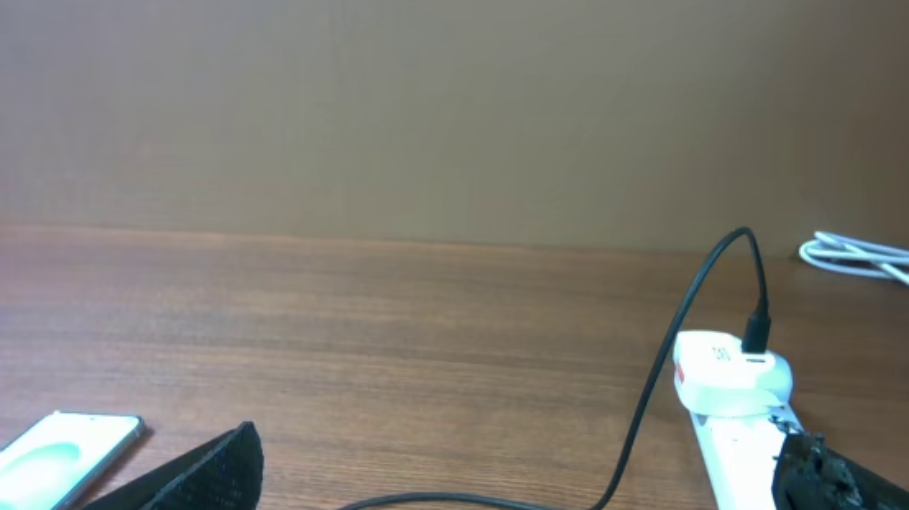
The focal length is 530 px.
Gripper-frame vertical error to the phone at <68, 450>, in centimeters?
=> down 16.8
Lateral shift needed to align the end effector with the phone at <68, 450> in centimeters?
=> left 27.8
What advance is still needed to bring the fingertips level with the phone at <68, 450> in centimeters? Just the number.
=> 17.3
